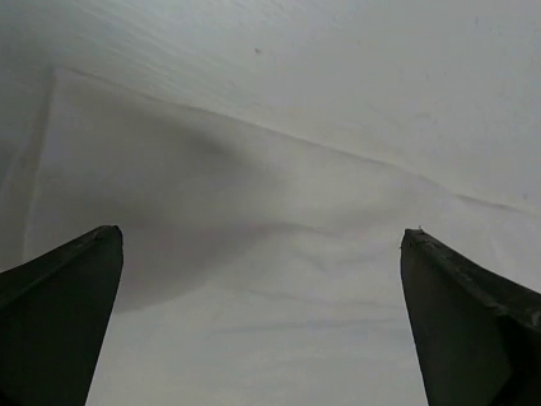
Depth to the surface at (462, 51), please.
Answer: Estimated at 254 mm.
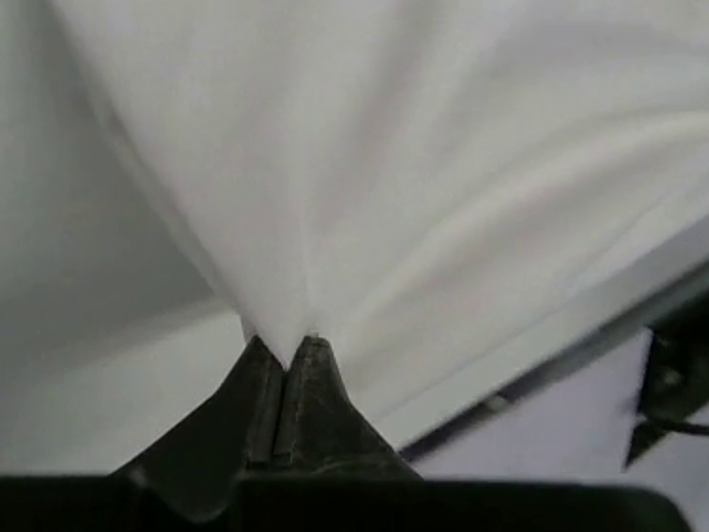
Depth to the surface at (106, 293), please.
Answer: Estimated at 237 mm.
